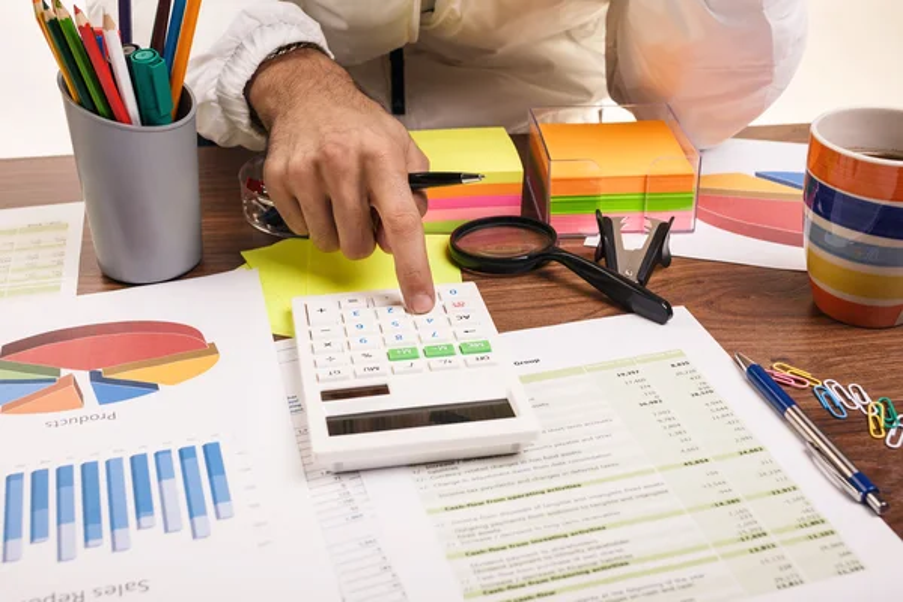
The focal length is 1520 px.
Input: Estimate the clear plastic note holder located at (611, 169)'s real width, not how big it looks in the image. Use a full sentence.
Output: The true width of the clear plastic note holder located at (611, 169) is 9.6 centimetres.
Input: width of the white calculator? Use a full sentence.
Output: The estimated width of the white calculator is 11.3 centimetres.
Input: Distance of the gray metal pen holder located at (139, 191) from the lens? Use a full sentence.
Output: The gray metal pen holder located at (139, 191) has a depth from the camera of 78.3 centimetres.
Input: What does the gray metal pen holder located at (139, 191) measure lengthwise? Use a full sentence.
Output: From one end to the other, the gray metal pen holder located at (139, 191) is roughly 11.8 centimetres.
